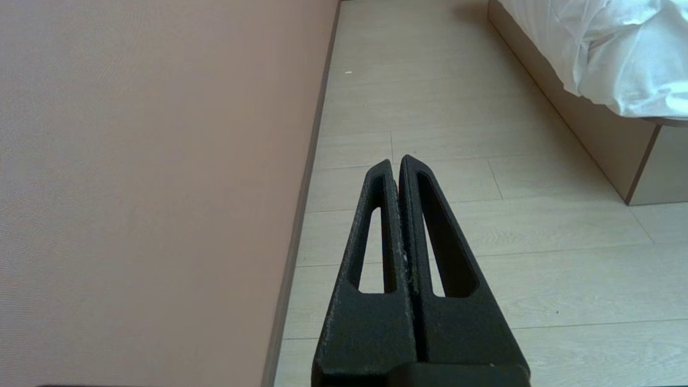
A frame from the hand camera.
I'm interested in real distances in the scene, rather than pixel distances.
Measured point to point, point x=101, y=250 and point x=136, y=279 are 58 millimetres apart.
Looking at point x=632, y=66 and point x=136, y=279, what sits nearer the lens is point x=136, y=279.
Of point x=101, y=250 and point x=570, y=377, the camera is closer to point x=101, y=250.
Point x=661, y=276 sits 840 millimetres from the camera.
